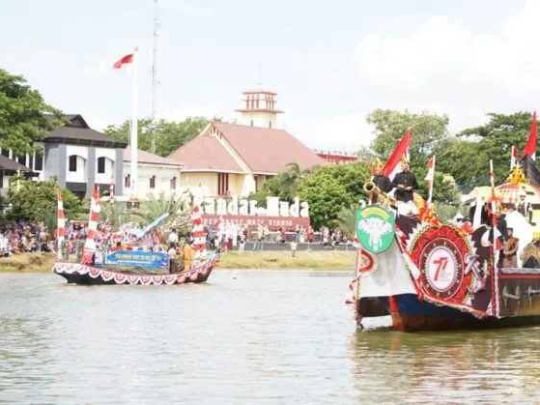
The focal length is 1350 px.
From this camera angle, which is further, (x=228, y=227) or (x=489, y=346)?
(x=228, y=227)

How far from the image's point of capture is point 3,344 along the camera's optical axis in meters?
27.3

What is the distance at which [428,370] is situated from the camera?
23.2 metres

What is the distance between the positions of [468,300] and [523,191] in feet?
20.8

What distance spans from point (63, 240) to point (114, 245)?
2.39 meters

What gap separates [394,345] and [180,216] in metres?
44.9

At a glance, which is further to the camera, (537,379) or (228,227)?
(228,227)

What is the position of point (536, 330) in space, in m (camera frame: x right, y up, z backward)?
(6.13, -2.93, -31.00)

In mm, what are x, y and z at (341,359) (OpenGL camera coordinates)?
(1317, -2883, -24888)

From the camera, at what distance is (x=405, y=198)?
2927 cm

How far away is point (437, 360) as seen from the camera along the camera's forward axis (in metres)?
24.7

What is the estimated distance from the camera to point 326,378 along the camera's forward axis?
22.3m

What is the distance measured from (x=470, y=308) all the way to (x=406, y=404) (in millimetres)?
9084

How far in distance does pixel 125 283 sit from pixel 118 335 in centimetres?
1872

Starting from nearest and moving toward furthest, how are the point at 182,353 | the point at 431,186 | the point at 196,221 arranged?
the point at 182,353 < the point at 431,186 < the point at 196,221

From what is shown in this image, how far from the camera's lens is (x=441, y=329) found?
29441mm

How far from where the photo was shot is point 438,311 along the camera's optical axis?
28.9m

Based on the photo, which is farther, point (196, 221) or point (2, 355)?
point (196, 221)

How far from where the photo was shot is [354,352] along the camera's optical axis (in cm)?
2596

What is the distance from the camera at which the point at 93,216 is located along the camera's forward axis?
46.0 metres

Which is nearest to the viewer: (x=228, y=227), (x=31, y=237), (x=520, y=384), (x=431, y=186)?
(x=520, y=384)

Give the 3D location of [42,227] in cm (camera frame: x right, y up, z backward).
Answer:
(-1090, -120, -6482)

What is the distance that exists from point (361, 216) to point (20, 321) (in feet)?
33.0
